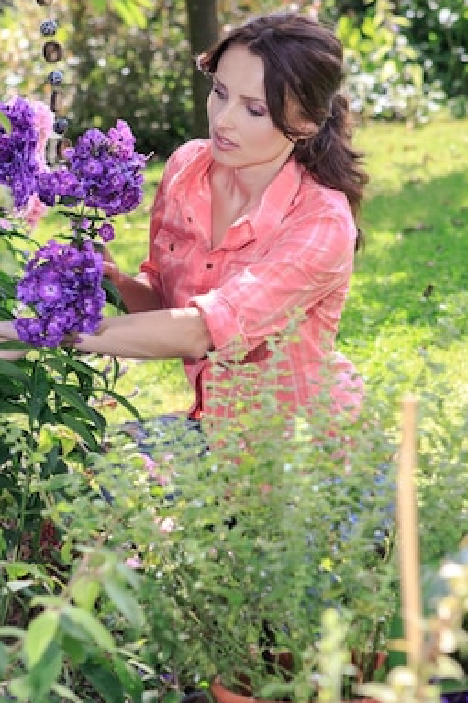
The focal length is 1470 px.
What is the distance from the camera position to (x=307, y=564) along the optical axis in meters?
1.95

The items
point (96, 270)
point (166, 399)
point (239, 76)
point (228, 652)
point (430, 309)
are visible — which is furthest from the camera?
point (430, 309)

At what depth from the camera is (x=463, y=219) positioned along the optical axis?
6987 millimetres

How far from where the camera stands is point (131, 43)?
9.74 m

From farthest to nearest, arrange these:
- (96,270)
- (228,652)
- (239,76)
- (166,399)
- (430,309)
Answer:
(430,309) → (166,399) → (239,76) → (96,270) → (228,652)

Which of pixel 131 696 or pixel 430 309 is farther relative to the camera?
pixel 430 309

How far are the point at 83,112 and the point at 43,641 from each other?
851 centimetres

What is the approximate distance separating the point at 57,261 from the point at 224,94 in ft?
2.60

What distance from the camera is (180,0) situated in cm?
986

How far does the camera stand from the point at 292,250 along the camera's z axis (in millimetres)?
2906

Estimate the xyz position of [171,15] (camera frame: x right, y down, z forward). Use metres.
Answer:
(-0.41, -2.22, 9.87)

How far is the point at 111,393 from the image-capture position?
9.09ft

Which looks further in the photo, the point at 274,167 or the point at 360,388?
the point at 274,167

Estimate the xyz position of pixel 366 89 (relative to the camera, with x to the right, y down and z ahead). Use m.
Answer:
(0.91, -1.81, 10.27)

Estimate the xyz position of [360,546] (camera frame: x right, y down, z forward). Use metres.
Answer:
(0.17, 0.26, 2.00)

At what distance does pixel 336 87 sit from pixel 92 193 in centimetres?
71

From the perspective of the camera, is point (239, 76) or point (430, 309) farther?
point (430, 309)

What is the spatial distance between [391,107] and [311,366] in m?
7.45

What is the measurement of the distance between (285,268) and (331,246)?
12 cm

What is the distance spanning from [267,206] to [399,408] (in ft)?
3.10

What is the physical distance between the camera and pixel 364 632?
2002 millimetres

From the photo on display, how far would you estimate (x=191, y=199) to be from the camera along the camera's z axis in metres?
3.24

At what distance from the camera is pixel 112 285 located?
289cm
